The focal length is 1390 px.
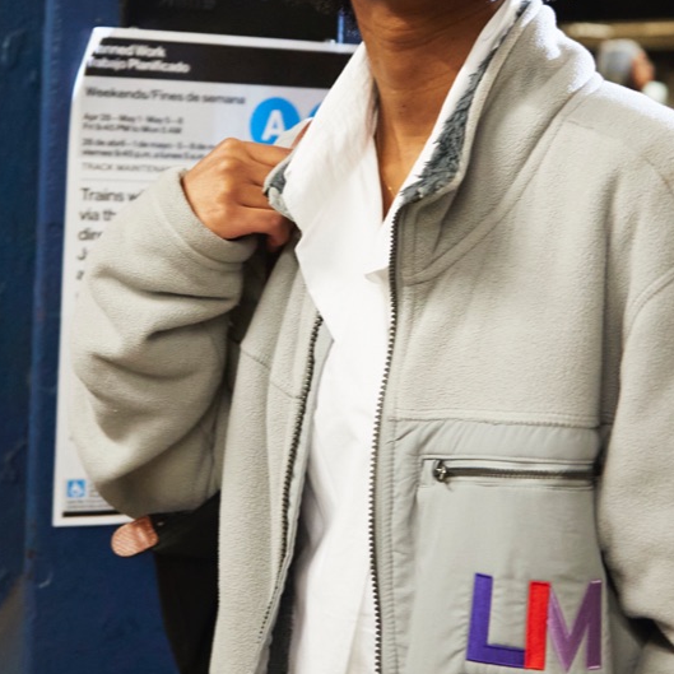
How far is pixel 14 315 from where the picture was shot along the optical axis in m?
1.92

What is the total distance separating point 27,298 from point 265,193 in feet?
2.42

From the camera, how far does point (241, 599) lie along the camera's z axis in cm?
131

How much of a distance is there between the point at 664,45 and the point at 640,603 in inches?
754

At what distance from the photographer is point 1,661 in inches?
75.5

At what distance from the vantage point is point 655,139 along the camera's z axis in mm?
1098

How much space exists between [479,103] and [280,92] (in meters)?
0.67

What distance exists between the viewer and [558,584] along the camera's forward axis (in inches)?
43.0

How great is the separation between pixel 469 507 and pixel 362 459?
6.2 inches

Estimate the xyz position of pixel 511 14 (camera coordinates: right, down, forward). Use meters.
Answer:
(0.15, -0.28, 1.19)

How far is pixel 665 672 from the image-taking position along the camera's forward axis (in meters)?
1.11

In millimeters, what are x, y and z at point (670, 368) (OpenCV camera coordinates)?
(252, 23, 1059)

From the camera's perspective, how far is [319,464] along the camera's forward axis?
50.2 inches

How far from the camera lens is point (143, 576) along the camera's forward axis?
6.08 ft

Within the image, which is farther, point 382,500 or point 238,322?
point 238,322

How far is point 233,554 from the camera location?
1314 millimetres

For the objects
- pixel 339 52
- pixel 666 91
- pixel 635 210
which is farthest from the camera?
pixel 666 91

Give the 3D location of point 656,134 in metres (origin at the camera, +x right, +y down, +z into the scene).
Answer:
(0.25, -0.16, 1.10)

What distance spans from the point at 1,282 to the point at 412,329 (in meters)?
0.91

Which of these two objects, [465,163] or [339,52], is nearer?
[465,163]

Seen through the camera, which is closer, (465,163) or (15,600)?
(465,163)

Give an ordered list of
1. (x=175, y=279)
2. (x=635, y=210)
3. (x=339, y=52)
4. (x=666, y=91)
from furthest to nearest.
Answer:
(x=666, y=91) > (x=339, y=52) > (x=175, y=279) > (x=635, y=210)

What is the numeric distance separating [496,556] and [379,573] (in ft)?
0.37
